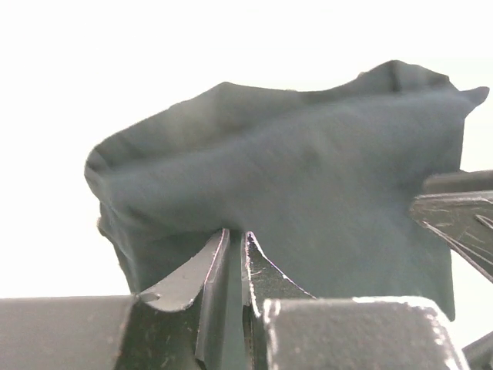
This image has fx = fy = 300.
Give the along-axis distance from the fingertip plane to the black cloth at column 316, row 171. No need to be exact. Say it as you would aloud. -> four centimetres
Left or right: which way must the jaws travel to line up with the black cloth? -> right
